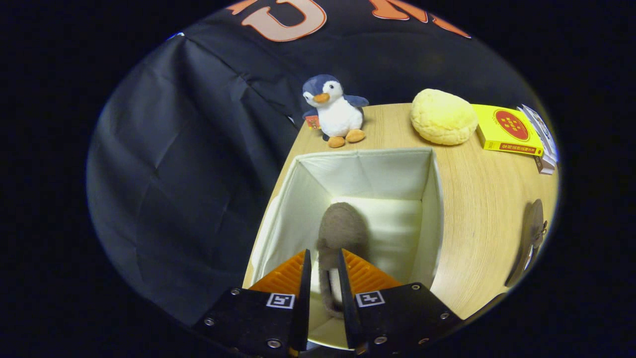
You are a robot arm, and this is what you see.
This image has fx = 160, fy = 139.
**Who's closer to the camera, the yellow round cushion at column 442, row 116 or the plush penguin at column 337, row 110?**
the yellow round cushion

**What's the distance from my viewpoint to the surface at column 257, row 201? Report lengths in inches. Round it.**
31 inches

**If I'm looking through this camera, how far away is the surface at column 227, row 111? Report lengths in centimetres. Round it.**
59 centimetres

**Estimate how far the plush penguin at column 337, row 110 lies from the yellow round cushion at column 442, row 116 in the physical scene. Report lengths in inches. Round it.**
10 inches

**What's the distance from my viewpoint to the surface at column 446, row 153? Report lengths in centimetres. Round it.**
29 centimetres

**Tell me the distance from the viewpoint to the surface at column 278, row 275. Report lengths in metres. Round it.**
0.09 metres

